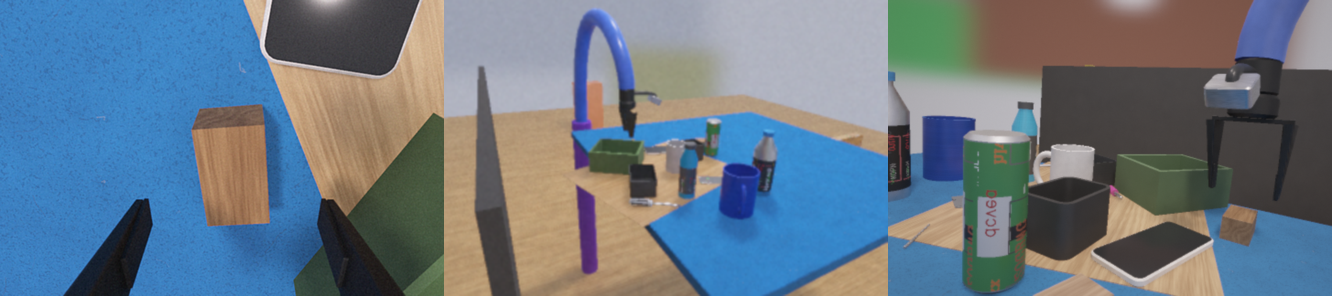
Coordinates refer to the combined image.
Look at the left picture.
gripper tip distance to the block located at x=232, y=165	3.0 centimeters
